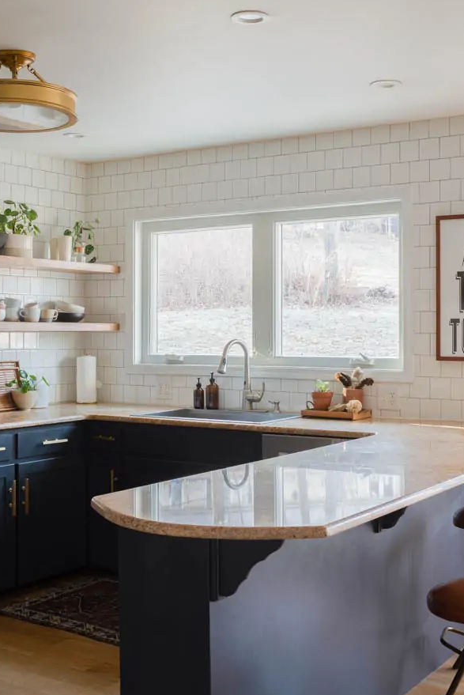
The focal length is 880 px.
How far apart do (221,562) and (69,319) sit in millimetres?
3579

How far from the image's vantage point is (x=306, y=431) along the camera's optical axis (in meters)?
4.34

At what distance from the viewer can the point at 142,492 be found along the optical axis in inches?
98.7

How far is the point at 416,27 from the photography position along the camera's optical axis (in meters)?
3.37

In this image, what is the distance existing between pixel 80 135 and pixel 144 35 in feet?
5.91

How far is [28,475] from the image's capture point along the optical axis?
482 cm

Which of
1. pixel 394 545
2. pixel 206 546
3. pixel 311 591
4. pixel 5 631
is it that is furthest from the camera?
pixel 5 631

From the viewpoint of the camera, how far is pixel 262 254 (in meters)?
5.42

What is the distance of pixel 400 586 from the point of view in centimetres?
343

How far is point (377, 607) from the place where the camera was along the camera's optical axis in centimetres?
327

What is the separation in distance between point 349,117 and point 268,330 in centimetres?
138

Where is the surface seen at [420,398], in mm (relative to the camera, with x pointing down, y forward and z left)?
(281, 4832, -1029)

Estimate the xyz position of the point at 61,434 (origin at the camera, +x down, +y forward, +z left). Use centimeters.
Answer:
(49, 501, 97)

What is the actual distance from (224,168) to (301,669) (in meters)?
3.46

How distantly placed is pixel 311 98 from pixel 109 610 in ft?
9.10

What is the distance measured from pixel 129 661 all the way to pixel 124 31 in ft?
7.55

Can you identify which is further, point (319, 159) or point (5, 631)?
point (319, 159)

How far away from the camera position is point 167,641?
2407mm

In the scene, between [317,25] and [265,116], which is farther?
[265,116]

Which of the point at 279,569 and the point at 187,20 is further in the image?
the point at 187,20

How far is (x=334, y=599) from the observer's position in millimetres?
2982

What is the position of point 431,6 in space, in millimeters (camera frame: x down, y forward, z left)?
(-1227, 3152, -721)

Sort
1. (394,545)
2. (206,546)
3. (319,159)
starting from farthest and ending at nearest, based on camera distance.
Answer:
(319,159), (394,545), (206,546)
